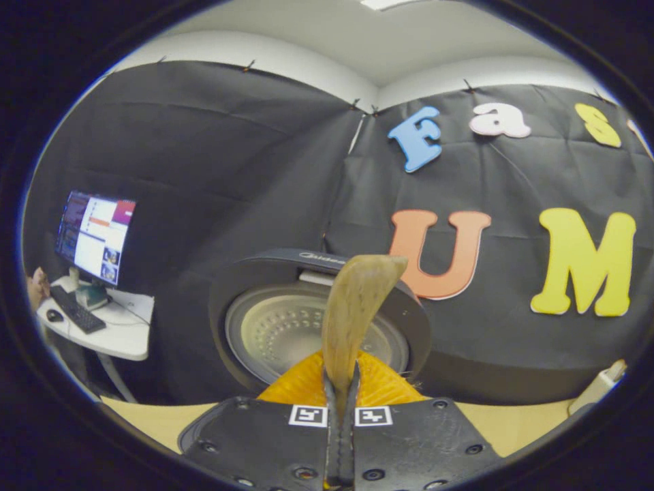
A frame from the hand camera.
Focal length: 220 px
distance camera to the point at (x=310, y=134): 95 cm
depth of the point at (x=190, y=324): 80 cm
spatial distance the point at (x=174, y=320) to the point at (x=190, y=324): 10 cm
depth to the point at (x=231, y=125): 80 cm
